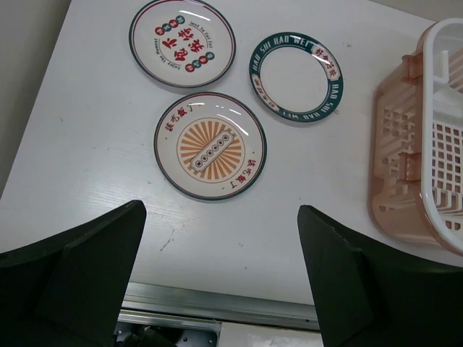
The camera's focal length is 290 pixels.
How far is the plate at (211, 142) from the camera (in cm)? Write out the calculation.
Real span ≈ 19.9 cm
Edge pixels: (154, 146), (266, 146)
Span in pixels = 266 − 154 = 112 px
Depth = focal length × real span / span in pixels = 290 × 19.9 / 112 = 51.5 cm
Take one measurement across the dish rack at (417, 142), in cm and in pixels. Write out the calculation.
Real span ≈ 32.2 cm
Edge pixels: (416, 50), (416, 243)
Span in pixels = 243 − 50 = 193 px
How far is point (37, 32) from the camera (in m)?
0.483
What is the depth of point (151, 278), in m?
0.456
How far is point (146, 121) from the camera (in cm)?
50.5
